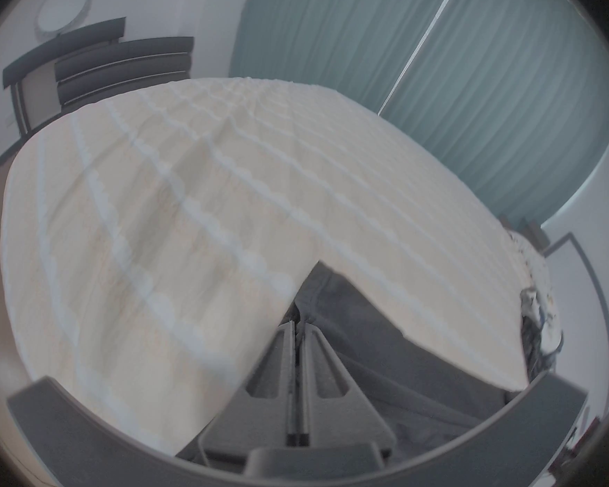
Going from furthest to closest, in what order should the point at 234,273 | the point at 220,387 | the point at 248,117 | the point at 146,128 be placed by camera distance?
the point at 248,117 → the point at 146,128 → the point at 234,273 → the point at 220,387

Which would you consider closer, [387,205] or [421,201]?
[387,205]

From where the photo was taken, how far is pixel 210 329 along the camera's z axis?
0.366 ft

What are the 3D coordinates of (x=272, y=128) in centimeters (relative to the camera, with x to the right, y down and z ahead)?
(-5.9, -22.0, 30.3)

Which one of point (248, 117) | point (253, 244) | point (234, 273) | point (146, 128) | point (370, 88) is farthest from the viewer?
point (370, 88)

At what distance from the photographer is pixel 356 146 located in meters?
0.394

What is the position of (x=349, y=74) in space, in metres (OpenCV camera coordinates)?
(0.361, -1.292, 1.033)

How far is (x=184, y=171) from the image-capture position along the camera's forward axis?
0.532ft

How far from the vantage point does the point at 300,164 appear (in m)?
0.258

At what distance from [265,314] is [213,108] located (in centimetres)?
39.7

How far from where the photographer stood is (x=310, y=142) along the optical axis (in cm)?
31.5

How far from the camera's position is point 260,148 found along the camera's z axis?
24.7 centimetres

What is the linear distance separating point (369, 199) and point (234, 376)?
0.280 meters

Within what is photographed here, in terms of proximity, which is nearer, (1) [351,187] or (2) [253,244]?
(2) [253,244]

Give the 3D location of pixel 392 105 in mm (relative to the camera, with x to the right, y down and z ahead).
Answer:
(671, -1012, 1048)

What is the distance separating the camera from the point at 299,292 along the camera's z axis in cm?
14.7

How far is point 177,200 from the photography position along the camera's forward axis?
148 mm

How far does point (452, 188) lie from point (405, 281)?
0.676 metres

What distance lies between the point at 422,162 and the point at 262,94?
0.633 meters

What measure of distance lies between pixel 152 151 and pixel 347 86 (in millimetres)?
1551

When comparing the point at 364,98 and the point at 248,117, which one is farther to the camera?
the point at 364,98

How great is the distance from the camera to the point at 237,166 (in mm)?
209

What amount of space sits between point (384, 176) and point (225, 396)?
1.365 ft
